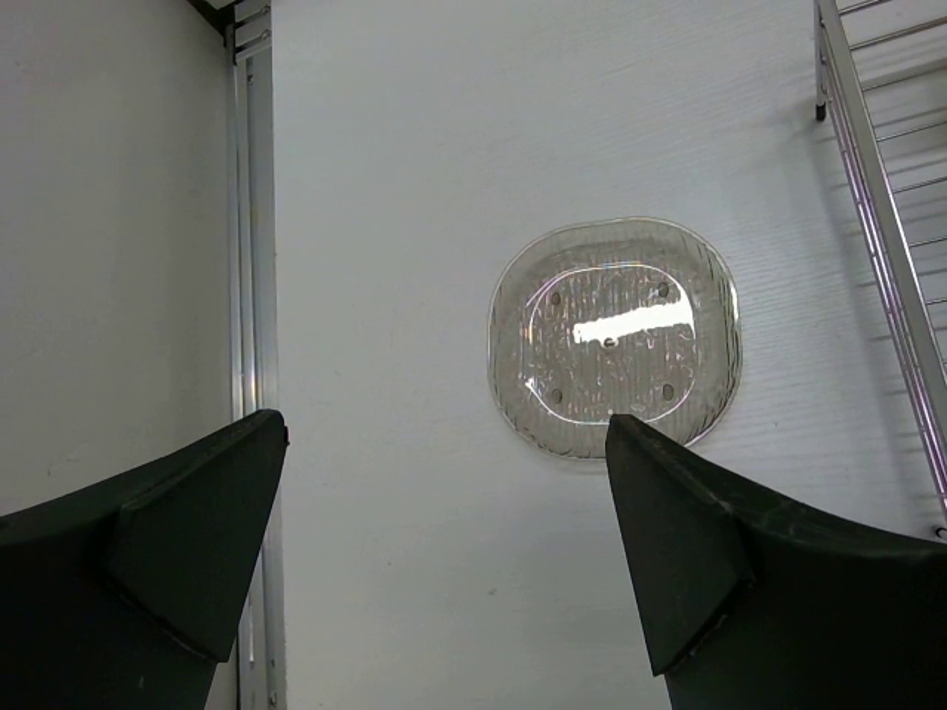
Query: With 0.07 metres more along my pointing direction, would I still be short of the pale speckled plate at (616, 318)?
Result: Yes.
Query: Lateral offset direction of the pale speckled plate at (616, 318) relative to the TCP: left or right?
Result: right
